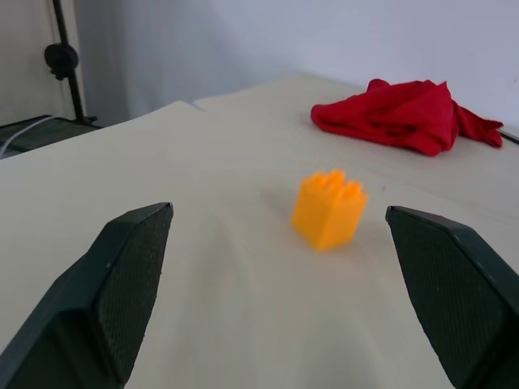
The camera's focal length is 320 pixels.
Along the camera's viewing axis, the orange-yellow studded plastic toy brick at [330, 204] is 21 centimeters out.
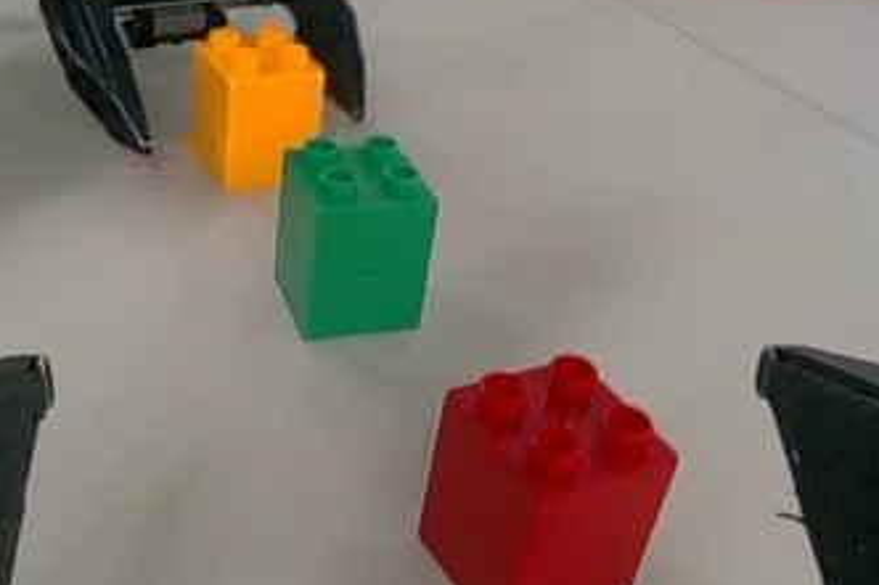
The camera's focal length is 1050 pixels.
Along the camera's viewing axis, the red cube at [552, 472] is 18 centimeters out.
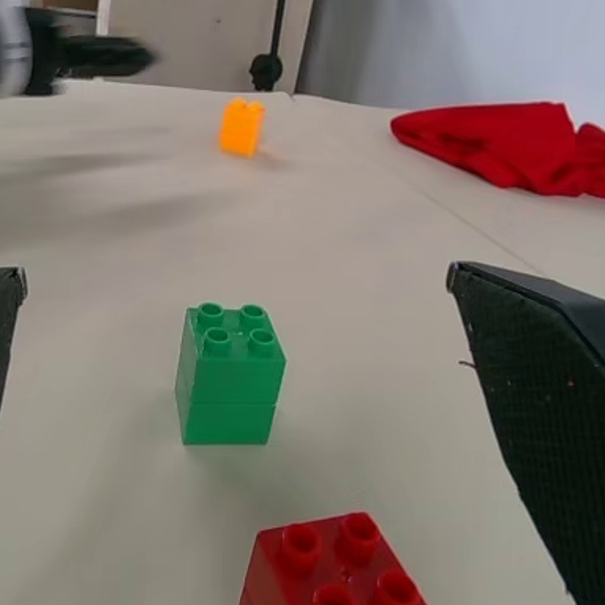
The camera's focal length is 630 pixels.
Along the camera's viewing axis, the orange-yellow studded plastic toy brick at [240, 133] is 56 centimeters out.
